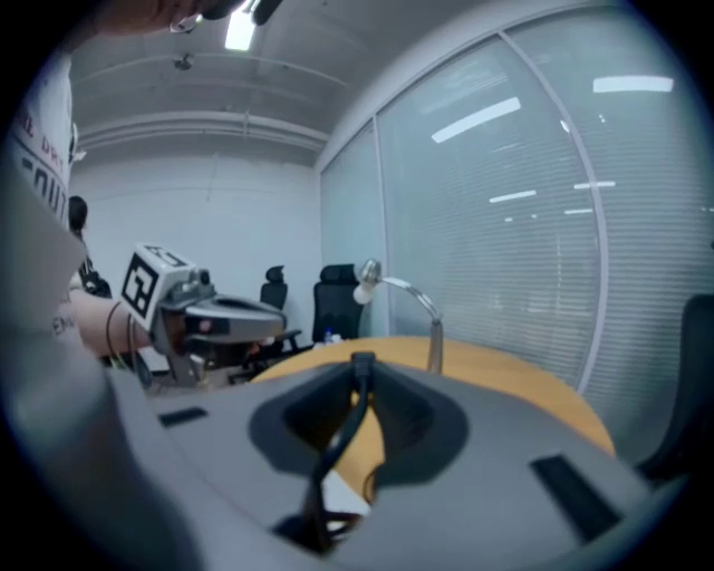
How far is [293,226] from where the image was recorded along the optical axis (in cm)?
201.6

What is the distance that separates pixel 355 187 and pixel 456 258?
108.0 cm

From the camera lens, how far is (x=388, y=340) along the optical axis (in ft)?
2.691

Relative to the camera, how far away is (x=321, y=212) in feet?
6.489

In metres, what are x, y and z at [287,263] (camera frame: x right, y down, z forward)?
(-0.914, -0.206, 1.982)

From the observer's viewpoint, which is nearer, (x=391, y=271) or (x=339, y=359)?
(x=339, y=359)

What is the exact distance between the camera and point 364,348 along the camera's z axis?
0.737 m

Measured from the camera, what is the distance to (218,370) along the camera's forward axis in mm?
1475

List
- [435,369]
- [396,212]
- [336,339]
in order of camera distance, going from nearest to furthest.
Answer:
1. [435,369]
2. [396,212]
3. [336,339]

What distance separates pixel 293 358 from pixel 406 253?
822 mm

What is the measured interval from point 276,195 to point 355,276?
1562mm

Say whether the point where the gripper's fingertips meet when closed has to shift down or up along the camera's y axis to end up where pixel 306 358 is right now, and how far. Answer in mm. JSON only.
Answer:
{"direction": "down", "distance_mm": 277}

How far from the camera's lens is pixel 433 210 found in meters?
0.811

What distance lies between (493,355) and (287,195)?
249.6 cm

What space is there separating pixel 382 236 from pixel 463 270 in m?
0.599

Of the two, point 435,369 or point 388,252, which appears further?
point 388,252

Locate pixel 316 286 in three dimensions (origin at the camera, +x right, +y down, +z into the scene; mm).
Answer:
(-405, 53, 1498)

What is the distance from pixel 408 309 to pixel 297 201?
1.958m

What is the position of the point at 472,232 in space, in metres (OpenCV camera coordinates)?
(0.505, -0.216, 0.661)

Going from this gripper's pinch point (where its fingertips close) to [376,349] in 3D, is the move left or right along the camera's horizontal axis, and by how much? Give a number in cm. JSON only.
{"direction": "right", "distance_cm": 7.8}

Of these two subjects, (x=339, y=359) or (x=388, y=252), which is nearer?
(x=339, y=359)

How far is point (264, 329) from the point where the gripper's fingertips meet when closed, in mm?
110

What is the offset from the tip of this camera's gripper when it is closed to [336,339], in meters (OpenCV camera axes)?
(-0.186, 0.418, 1.171)

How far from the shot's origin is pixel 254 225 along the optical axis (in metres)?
1.761

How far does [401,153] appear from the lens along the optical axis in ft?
3.033

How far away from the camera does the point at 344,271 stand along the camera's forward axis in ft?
4.547

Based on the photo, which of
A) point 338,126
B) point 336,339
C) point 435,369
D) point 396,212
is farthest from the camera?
point 338,126
